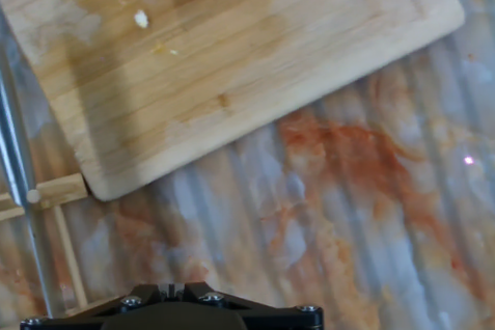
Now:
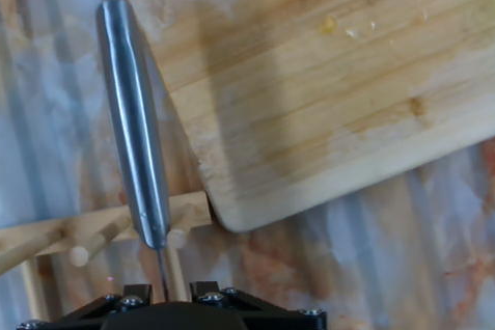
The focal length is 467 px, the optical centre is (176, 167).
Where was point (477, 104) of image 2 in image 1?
[264, 96]
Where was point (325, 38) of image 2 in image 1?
[156, 56]
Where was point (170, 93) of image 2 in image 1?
[50, 102]
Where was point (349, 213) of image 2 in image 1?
[189, 181]
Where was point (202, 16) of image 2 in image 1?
[69, 45]
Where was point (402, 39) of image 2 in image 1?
[209, 54]
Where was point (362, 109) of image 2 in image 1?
[186, 105]
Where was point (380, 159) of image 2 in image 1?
[201, 139]
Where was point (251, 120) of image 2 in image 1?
[109, 118]
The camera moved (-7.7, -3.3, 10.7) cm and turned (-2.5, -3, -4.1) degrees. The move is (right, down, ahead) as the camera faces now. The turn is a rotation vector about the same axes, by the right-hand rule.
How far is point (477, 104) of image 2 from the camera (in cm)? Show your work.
Same point in image 1: (264, 96)
Lens distortion: small
With the camera's turn undone = (264, 96) rotated by (2.5, 3, 4.1) degrees = (296, 82)
Shift in x = 296 − 477 = -181 px
Pixels from centre = 296 − 176 = 120 px
Depth = (focal length × move right − pixels from centre × move ahead) / shift = (467 × (-7.7) − 120 × 10.7) / (-181) = (-3595.9 − 1284) / (-181) = -4879.9 / (-181) = 27.0 cm
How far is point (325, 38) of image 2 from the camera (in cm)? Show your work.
Same point in image 1: (156, 56)
Lens distortion: small
With the camera's turn undone = (156, 56) rotated by (2.5, 3, 4.1) degrees = (189, 34)
Shift in x = 189 − 325 = -136 px
Pixels from centre = 189 − 176 = 13 px
Depth = (focal length × move right − pixels from centre × move ahead) / shift = (467 × (-7.7) − 13 × 10.7) / (-136) = (-3595.9 − 139.1) / (-136) = -3735 / (-136) = 27.5 cm
